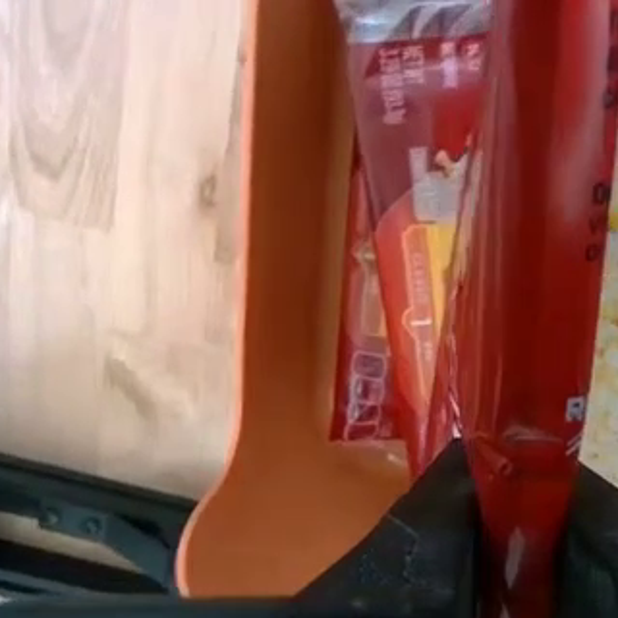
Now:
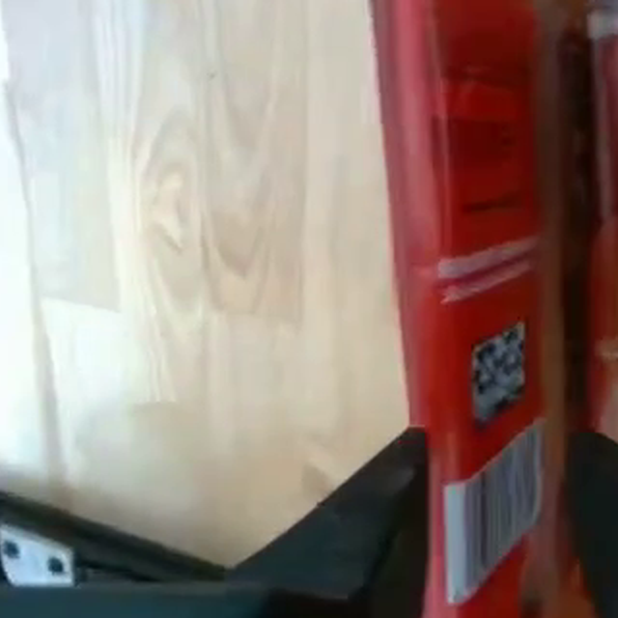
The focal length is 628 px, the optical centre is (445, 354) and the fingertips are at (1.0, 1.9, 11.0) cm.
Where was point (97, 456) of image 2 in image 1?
out of view
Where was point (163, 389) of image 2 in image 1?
out of view
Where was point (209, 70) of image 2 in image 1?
out of view
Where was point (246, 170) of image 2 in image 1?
[62, 86]
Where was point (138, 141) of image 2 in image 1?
out of view
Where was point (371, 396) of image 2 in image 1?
[175, 300]
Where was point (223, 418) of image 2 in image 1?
[22, 317]
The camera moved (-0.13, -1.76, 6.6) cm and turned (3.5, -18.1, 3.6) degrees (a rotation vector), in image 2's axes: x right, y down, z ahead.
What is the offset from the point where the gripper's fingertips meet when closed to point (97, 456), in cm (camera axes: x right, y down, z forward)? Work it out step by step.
Match in image 1: out of view, so can't triangulate
Depth ≈ 30.6 cm
Right of the camera = (x − centre x) × depth / focal length = (97 − 445) × 30.6 / 628 = -17.0 cm
Down from the camera = (y − centre y) × depth / focal length = (456 − 354) × 30.6 / 628 = 5.0 cm
From the fingertips = (right, down, depth) − fingertips = (-17.0, 5.0, 30.6) − (1.0, 1.9, 11.0) = (-18.0, 3.1, 19.6) cm
Between the fingers? no
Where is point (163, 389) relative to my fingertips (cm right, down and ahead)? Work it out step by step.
Match in image 1: out of view, so can't triangulate
Depth ≈ 27.9 cm
Right of the camera = (x − centre x) × depth / focal length = (163 − 445) × 27.9 / 628 = -12.5 cm
Down from the camera = (y − centre y) × depth / focal length = (389 − 354) × 27.9 / 628 = 1.6 cm
From the fingertips = (right, down, depth) − fingertips = (-12.5, 1.6, 27.9) − (1.0, 1.9, 11.0) = (-13.5, -0.3, 16.9) cm
Between the fingers? no
